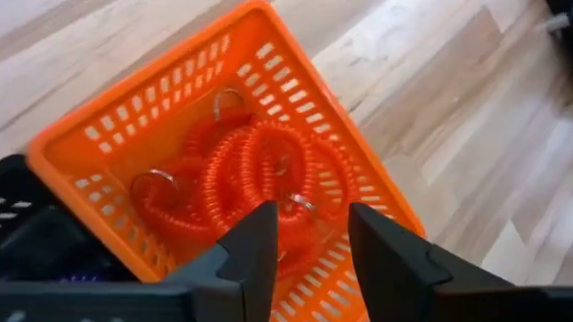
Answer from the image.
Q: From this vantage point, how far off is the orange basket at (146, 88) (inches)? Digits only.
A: 5.3
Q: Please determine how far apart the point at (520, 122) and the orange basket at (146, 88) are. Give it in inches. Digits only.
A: 13.4
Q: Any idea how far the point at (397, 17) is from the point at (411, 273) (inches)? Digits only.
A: 9.7
